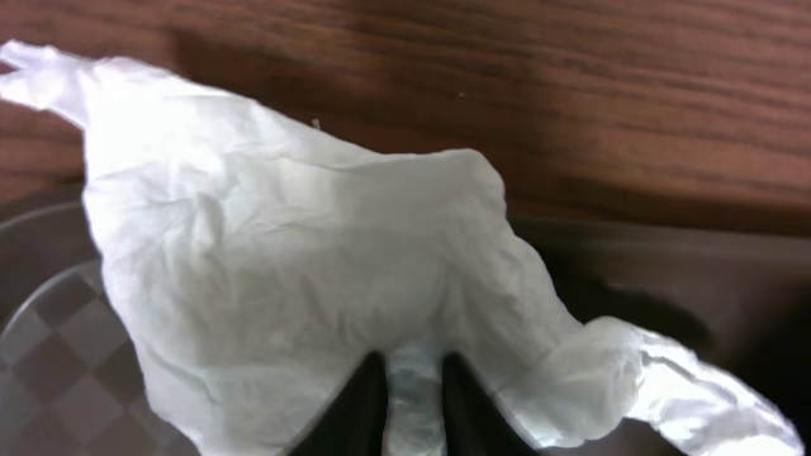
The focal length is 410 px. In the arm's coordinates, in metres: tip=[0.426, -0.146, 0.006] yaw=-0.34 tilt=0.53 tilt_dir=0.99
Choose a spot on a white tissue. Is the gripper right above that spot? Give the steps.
White tissue: at (302, 251)
Where the gripper would land: (405, 374)
Error right in the image ≈ -0.023 m
Error up in the image ≈ 0.028 m
Image right, in the arm's axes = (cos(yaw), sin(yaw)) = (cos(-0.34), sin(-0.34)) = (0.943, -0.333)
Image up, in the arm's axes = (-sin(yaw), cos(yaw)) = (0.333, 0.943)
Move = error right × image right + error up × image up = -0.023 × (0.943, -0.333) + 0.028 × (0.333, 0.943) = (-0.012, 0.034) m
Goal = tip + move = (0.426, -0.146) + (-0.012, 0.034) = (0.414, -0.112) m
Distance to move = √((-0.012)² + 0.034²) = 0.036 m
Lined up (within 0.02 m)? 0.036 ≥ 0.02, so no
